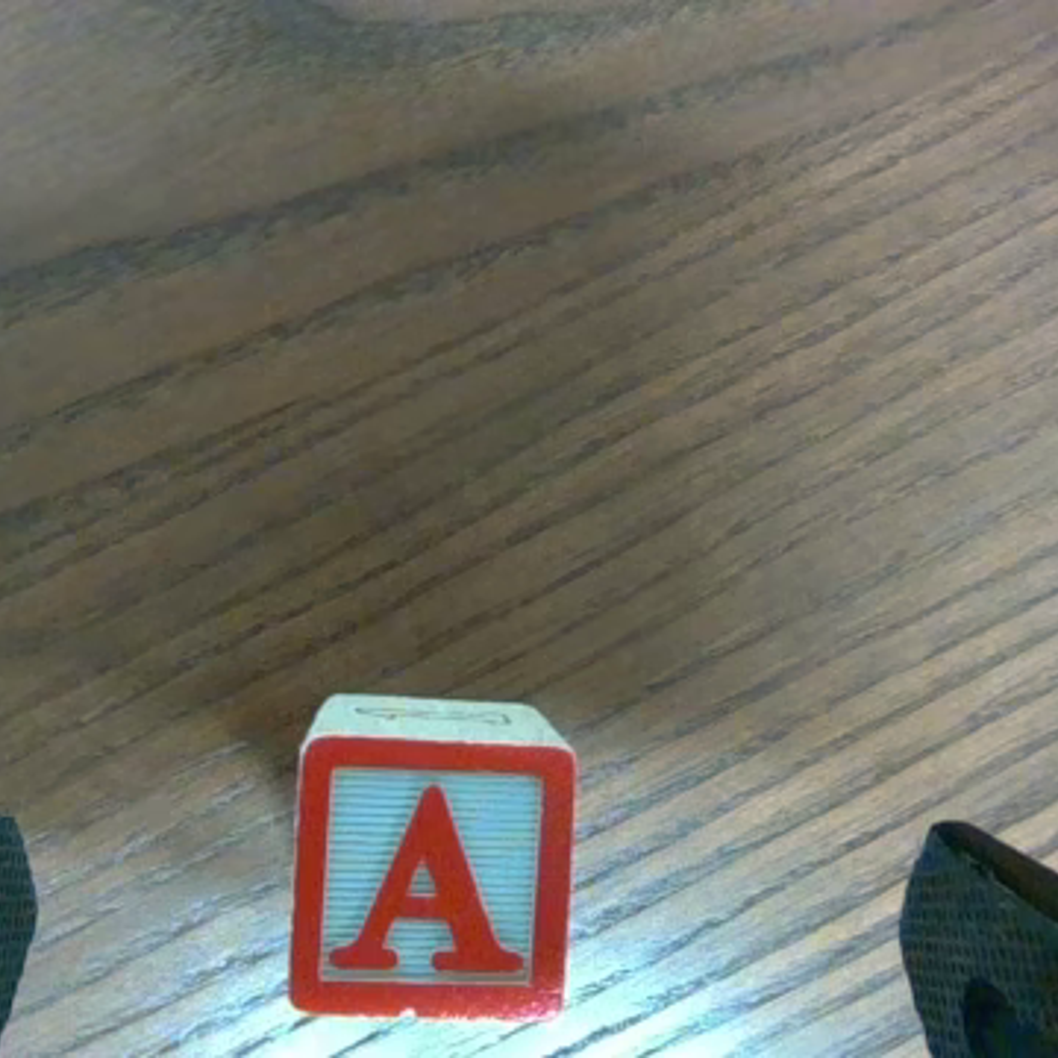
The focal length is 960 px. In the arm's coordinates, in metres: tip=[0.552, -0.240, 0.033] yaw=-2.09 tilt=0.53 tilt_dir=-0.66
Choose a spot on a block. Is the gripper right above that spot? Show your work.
Block: at (436, 783)
Spot straight below the gripper: (447, 856)
Error right in the picture ≈ -0.002 m
Error up in the picture ≈ 0.008 m
Picture right, in the arm's axes = (cos(yaw), sin(yaw)) = (cos(-2.09), sin(-2.09)) = (-0.496, -0.868)
Picture up, in the arm's axes = (-sin(yaw), cos(yaw)) = (0.868, -0.496)
Move = error right * picture right + error up * picture up = -0.002 * (-0.496, -0.868) + 0.008 * (0.868, -0.496) = (0.008, -0.002) m
New position = tip + move = (0.552, -0.240) + (0.008, -0.002) = (0.560, -0.242) m
Distance to move = sqrt(0.008^2 + (-0.002)^2) = 0.008 m
Lined up (within 0.02 m)? 0.008 < 0.02, so yes
